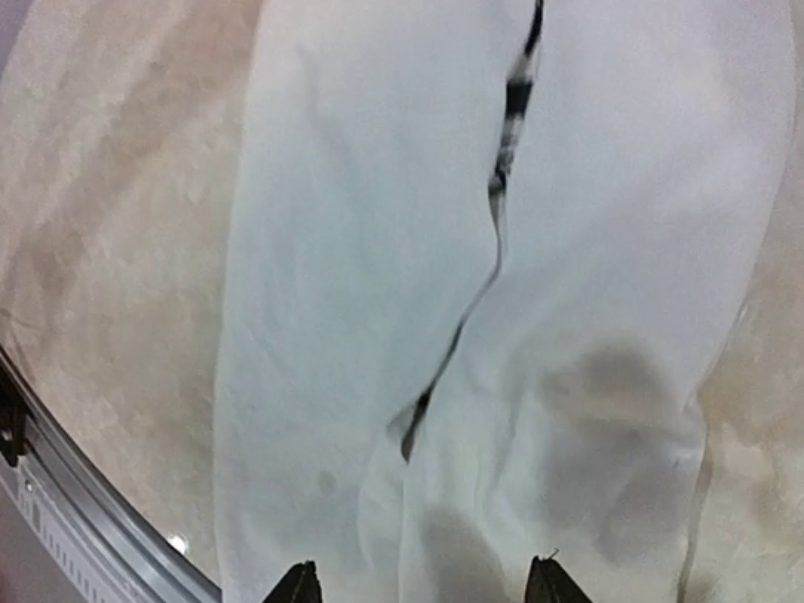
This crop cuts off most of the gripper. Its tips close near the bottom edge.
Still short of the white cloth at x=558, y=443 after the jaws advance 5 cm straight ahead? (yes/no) yes
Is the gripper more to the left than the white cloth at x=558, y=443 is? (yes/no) yes
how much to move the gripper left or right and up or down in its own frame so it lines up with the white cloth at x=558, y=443 right: 5.1 cm, then down: 2.6 cm
